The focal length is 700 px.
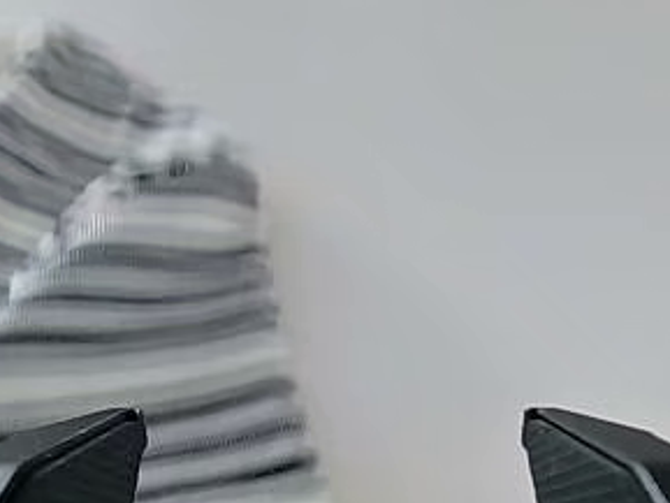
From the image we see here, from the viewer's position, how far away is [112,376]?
151 mm

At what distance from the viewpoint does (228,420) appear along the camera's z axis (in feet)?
0.482

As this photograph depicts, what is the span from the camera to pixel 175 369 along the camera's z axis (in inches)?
6.10

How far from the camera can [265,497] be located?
0.436 feet
